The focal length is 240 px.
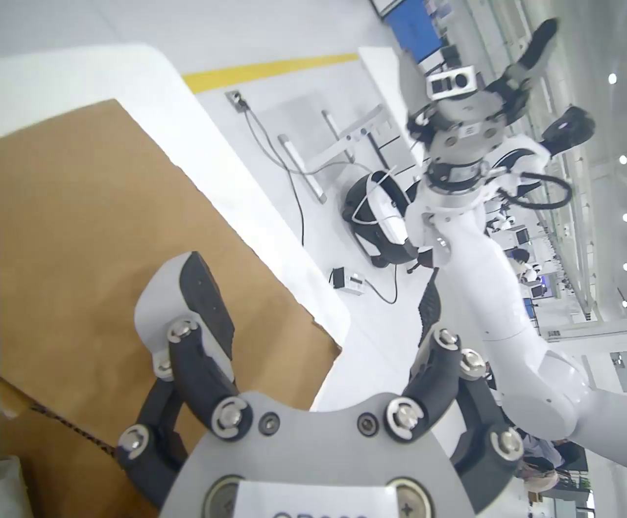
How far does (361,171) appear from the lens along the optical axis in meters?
2.116

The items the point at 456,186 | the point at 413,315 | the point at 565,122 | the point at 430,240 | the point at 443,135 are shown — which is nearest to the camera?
the point at 443,135

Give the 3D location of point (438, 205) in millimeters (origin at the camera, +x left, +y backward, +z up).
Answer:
(-153, -296, 69)

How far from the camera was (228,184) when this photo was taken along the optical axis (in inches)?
14.35

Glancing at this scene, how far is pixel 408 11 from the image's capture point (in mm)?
4113

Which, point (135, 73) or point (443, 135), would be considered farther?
point (135, 73)

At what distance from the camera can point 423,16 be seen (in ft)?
13.345

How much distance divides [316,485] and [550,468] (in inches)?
167.45

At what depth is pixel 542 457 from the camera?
2.378 m

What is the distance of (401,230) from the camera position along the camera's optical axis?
166.9 cm

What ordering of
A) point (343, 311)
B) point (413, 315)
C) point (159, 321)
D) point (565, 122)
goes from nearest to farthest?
point (159, 321), point (343, 311), point (565, 122), point (413, 315)

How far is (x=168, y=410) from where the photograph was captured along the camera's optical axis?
0.247 feet

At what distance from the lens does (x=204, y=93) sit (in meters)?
1.107

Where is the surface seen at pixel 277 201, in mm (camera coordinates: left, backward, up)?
(221, -1288, 320)

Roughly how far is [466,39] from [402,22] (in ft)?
4.817

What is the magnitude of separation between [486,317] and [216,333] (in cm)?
36.9

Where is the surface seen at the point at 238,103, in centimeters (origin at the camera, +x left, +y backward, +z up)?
(43.5, -124.2, 85.0)

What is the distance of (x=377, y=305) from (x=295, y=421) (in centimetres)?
179.9

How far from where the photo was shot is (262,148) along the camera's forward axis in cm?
130.6

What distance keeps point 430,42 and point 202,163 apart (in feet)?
20.139

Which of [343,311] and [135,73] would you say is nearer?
[135,73]

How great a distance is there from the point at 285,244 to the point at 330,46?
295.9 centimetres

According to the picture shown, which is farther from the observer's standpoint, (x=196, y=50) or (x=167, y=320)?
(x=196, y=50)
